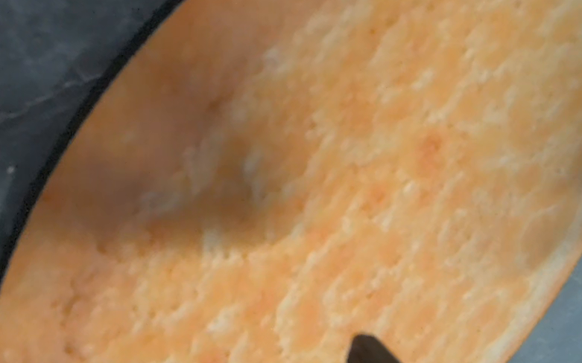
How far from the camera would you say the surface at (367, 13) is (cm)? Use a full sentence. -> The surface at (367, 13) lies at roughly 9.8 cm from the camera.
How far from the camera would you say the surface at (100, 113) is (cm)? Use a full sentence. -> The surface at (100, 113) lies at roughly 7.7 cm from the camera.
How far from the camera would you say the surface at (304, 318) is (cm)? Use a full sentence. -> The surface at (304, 318) lies at roughly 13.2 cm from the camera.
